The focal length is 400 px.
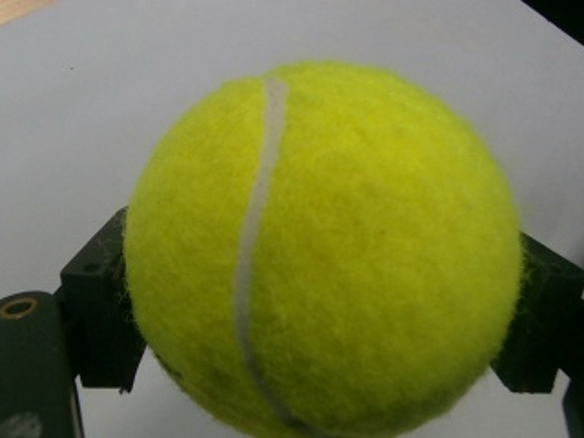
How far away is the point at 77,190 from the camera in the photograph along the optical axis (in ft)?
0.675

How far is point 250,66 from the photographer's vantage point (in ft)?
0.898

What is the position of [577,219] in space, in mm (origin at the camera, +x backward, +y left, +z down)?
(-299, -202, 1)

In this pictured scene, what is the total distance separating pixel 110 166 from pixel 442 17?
0.995ft

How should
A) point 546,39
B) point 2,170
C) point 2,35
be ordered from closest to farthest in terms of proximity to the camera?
point 2,170, point 2,35, point 546,39

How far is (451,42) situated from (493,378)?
26.1 cm

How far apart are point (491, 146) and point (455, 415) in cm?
19.0

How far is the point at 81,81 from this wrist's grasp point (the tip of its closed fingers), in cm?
19.7

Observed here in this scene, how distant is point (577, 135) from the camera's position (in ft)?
1.094

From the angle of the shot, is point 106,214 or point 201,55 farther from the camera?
point 201,55

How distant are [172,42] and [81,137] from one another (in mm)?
95

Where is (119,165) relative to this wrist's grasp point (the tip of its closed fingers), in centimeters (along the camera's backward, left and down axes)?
(-10.6, 9.9, -3.3)

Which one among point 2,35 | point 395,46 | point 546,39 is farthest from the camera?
point 546,39

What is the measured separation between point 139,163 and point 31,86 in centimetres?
8.2

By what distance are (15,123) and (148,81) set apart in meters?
0.081

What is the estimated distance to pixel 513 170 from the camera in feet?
0.988

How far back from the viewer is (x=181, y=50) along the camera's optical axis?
263 mm

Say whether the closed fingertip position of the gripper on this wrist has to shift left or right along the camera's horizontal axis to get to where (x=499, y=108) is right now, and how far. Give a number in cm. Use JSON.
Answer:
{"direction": "right", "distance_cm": 16.1}

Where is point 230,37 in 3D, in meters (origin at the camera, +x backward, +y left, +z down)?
(-0.279, 0.044, -0.129)

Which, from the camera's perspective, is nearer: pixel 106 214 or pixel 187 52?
pixel 106 214

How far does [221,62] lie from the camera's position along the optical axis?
0.878 feet

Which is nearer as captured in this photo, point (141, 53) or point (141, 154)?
point (141, 154)

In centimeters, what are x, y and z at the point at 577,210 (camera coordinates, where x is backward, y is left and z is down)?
(-30.3, -20.5, -0.6)

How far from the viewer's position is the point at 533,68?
35.3 centimetres

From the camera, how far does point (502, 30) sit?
0.364 m

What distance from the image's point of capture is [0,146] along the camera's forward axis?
0.203 metres
